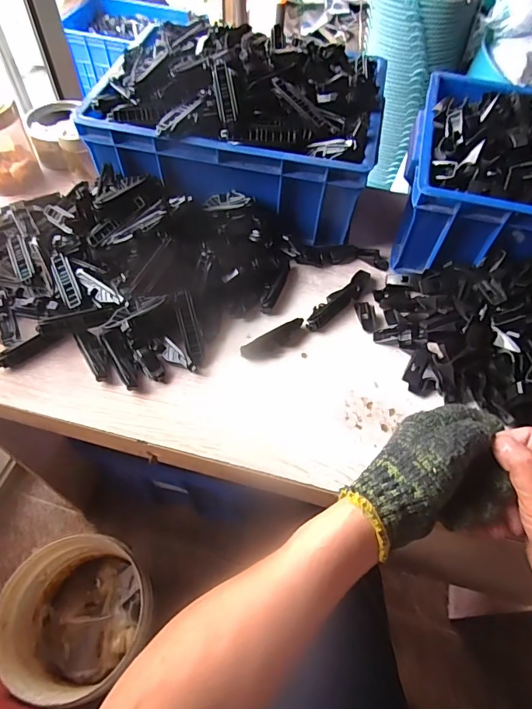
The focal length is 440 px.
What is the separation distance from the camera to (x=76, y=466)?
3.346ft

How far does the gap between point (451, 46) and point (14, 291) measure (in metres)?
1.483

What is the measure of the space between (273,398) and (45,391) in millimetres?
228

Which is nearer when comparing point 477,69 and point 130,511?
point 130,511

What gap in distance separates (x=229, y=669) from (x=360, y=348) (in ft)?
1.055

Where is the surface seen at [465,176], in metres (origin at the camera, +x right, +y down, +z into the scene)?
(0.210, -0.187, 0.457)

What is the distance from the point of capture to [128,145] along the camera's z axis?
0.496 metres

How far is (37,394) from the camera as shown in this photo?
426mm

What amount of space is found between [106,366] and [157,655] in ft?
0.860

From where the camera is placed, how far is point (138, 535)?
112.0 centimetres

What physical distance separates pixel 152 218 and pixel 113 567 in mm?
853

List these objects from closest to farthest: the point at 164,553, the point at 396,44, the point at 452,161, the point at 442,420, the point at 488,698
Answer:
the point at 442,420 < the point at 452,161 < the point at 488,698 < the point at 164,553 < the point at 396,44

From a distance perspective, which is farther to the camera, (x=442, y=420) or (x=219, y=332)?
(x=219, y=332)

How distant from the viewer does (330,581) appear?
11.99 inches

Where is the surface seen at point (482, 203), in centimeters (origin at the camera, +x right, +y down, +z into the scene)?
(22.2, -15.5, 44.6)

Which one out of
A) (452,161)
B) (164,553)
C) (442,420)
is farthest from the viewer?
(164,553)

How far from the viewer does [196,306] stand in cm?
47.2

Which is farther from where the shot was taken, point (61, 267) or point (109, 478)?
point (109, 478)

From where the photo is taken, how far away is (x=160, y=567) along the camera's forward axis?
3.530 ft

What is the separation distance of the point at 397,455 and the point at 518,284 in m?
0.263

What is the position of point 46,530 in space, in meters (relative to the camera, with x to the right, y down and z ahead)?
(-0.546, 0.438, 1.081)

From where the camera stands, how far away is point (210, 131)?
0.468m

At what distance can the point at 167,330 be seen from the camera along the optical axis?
1.519 ft
